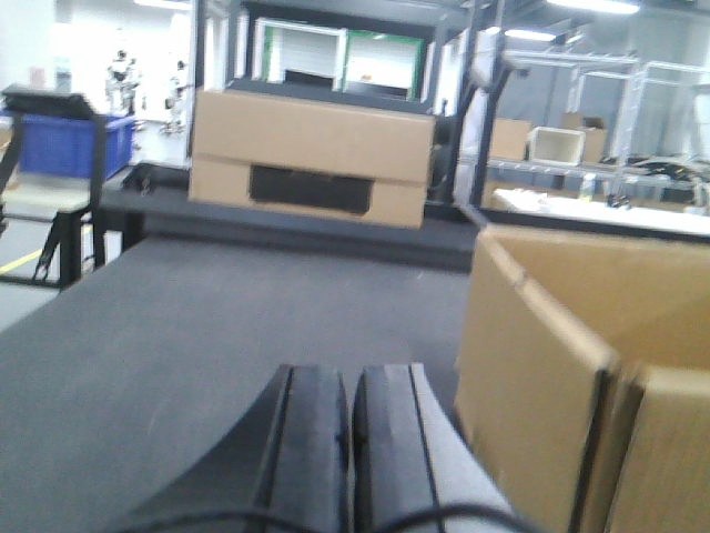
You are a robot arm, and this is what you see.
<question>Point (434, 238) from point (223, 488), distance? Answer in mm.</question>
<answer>978mm</answer>
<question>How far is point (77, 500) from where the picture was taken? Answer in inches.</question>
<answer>15in</answer>
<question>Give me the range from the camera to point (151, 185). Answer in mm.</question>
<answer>1311mm</answer>
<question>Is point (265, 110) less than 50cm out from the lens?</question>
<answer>no</answer>
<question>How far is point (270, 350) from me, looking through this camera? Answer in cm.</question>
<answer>64cm</answer>
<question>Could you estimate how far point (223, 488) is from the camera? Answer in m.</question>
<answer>0.07m</answer>
